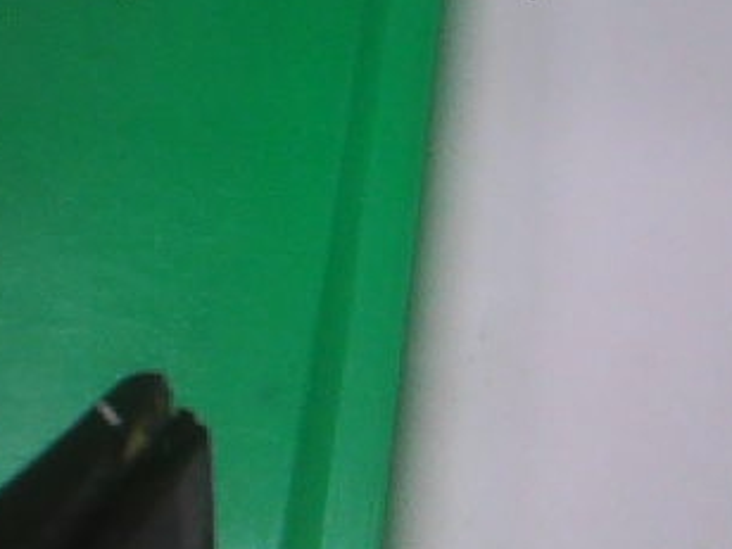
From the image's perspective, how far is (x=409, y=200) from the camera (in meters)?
0.31

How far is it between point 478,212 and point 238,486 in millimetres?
98

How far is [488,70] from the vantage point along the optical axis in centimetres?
34.9

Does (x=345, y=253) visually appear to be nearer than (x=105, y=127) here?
Yes

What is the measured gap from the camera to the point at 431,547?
30.2 centimetres

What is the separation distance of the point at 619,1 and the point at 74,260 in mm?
181

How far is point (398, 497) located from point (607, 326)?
0.07 metres

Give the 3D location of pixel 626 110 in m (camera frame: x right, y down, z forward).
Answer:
(0.078, -0.049, 0.345)

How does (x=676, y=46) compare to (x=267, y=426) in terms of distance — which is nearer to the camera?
(x=267, y=426)

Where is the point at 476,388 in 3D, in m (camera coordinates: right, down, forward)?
(0.029, 0.030, 0.315)

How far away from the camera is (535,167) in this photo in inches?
13.30

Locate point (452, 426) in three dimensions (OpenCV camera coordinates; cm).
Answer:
(2.3, 3.9, 31.2)

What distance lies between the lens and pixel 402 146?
1.020 ft

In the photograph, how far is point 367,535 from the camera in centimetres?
27.8

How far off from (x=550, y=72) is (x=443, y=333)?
0.09m

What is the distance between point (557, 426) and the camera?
312mm

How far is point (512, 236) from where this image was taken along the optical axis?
1.084 feet

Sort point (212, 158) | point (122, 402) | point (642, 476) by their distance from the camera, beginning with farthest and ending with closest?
point (212, 158) > point (642, 476) > point (122, 402)

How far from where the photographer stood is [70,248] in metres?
0.33

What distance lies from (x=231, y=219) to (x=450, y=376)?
75 mm

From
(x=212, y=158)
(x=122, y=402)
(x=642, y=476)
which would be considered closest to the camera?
(x=122, y=402)

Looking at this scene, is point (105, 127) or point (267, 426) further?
point (105, 127)

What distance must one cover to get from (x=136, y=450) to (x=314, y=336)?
0.22 m
